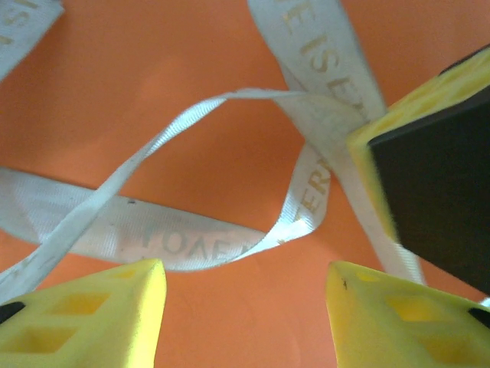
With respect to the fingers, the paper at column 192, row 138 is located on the left.
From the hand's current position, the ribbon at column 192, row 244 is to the left.
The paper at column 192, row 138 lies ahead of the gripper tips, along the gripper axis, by four centimetres.
